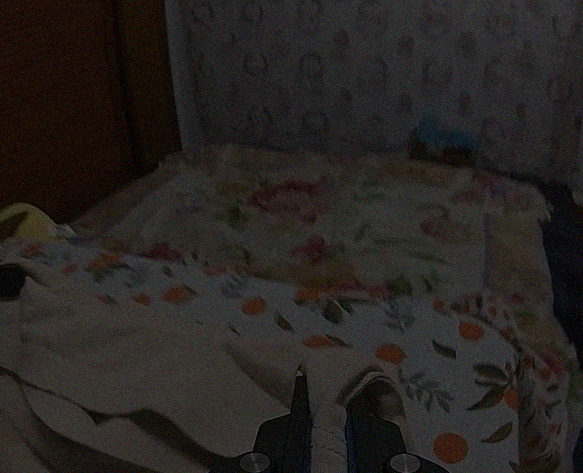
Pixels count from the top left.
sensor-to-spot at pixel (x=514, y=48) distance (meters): 1.45
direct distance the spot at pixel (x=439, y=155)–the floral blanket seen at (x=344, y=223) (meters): 0.93
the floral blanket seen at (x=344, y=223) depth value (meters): 0.94
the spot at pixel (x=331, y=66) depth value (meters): 1.85
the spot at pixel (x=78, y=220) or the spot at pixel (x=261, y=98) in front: spot at pixel (x=78, y=220)
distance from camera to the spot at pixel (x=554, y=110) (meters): 1.49
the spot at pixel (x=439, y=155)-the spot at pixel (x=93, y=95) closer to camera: spot at pixel (x=93, y=95)
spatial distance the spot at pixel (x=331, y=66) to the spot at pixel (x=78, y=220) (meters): 1.42
